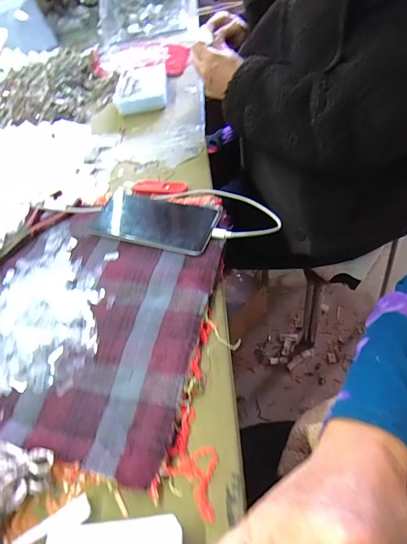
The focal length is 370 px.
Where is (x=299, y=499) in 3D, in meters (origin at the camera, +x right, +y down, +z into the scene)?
(0.050, 0.119, 0.192)

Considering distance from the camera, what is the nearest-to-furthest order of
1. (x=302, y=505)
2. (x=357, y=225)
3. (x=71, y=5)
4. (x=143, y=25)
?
(x=302, y=505), (x=357, y=225), (x=143, y=25), (x=71, y=5)

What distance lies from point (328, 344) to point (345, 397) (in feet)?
3.12

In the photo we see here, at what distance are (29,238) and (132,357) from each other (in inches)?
9.68

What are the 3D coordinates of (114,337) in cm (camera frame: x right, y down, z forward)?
(-9.0, 6.6, 37.2)

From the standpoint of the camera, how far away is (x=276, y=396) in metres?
1.08

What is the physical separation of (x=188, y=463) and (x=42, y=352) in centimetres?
18.0

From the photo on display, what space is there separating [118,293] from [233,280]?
80.6 centimetres

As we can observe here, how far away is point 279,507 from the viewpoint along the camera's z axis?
0.639ft

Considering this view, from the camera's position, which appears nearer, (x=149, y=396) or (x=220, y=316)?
(x=149, y=396)

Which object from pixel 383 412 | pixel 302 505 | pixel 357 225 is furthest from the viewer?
pixel 357 225

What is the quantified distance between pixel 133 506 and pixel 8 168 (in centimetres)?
55.4

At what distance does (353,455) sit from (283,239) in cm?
54.5

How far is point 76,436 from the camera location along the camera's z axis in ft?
1.04

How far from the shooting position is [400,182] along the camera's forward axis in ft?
1.89

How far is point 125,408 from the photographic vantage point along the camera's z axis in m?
0.32

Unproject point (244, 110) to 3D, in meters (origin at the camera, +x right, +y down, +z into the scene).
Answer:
(0.063, -0.251, 0.572)

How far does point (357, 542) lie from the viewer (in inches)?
6.33

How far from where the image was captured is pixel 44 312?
0.40m

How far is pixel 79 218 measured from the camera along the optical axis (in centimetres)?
49.6

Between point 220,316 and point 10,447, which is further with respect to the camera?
point 220,316

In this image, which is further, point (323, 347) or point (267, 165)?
point (323, 347)

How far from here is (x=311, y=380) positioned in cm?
109.2
